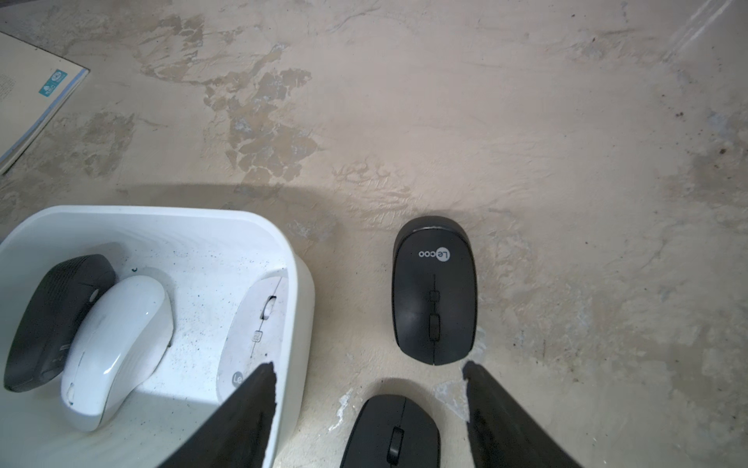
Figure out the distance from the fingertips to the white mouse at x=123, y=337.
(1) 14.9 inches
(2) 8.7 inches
(2)

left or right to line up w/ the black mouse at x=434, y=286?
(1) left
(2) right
(2)

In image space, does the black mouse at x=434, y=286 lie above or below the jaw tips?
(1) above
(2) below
(1)

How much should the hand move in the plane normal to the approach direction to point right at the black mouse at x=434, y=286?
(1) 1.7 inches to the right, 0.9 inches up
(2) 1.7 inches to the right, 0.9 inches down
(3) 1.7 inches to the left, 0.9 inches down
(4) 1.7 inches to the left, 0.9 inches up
(2)

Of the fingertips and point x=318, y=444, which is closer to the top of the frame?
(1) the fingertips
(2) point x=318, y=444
(1)

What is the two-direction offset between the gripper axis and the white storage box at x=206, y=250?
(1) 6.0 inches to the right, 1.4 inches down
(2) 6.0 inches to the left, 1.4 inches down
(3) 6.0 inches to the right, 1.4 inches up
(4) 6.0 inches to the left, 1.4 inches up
(2)

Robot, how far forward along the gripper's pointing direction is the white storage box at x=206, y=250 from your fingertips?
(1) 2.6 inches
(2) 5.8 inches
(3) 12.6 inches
(2)

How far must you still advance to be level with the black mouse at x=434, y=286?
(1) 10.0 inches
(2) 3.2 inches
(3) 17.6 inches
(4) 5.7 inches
(2)

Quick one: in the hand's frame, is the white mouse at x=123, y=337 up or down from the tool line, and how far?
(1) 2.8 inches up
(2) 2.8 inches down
(2)

